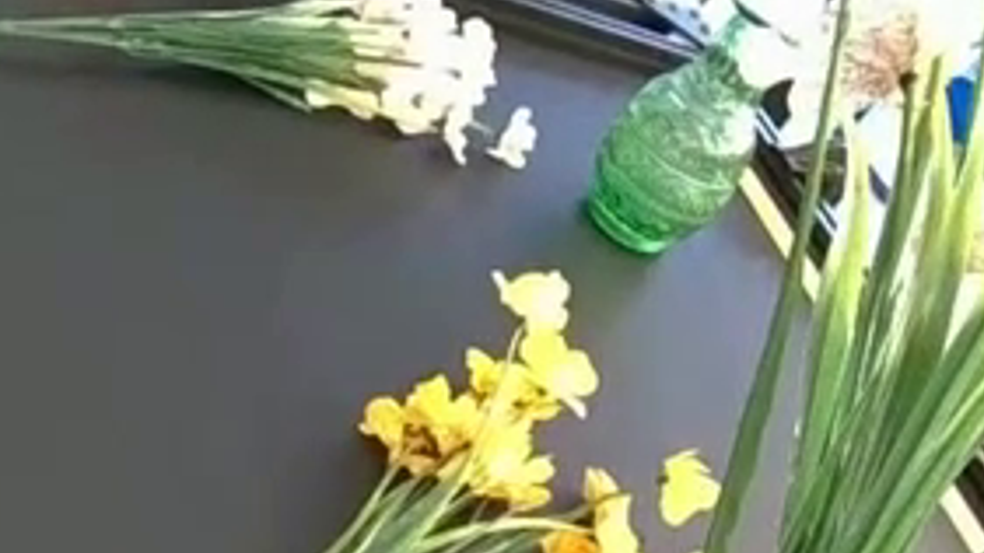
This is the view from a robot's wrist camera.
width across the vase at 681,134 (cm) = 7.2
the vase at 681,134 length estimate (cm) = 10.3
